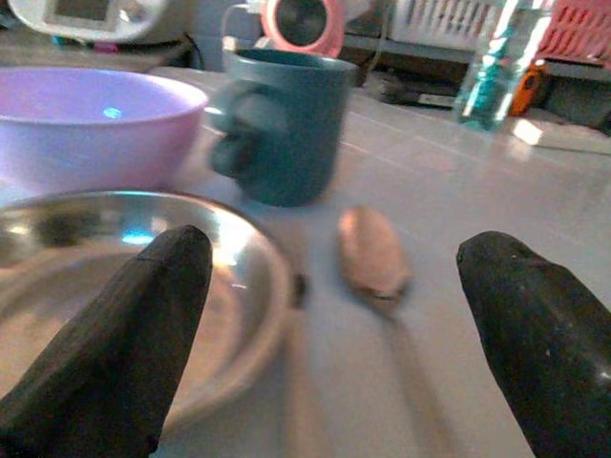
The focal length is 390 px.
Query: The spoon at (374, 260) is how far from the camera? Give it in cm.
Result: 19.5 cm
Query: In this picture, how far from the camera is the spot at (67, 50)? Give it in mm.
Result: 610 mm
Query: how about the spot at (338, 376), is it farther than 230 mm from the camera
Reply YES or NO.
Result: NO
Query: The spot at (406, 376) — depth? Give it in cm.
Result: 14.2 cm
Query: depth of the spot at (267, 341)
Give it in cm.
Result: 12.7 cm
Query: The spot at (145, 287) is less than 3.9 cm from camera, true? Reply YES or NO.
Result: NO
